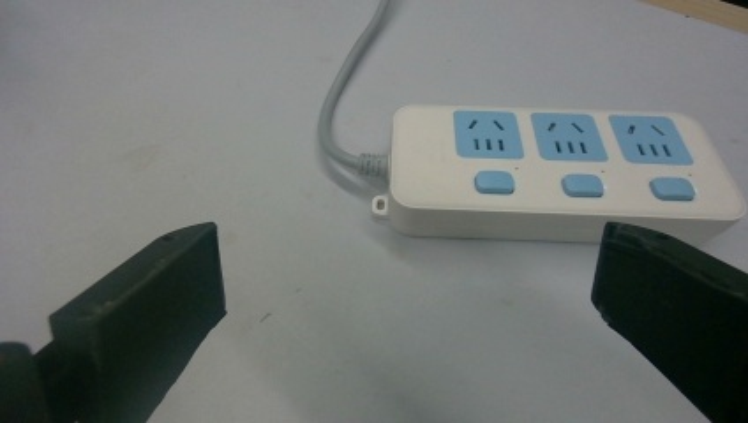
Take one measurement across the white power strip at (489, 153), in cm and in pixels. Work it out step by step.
Physical span ≈ 22.7 cm
Opposite edges: (330, 92), (707, 237)
Span in the image = √((707 − 330)² + (237 − 92)²) = 404 px
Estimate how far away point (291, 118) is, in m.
0.255
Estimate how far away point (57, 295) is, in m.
0.189
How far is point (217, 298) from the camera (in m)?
0.087
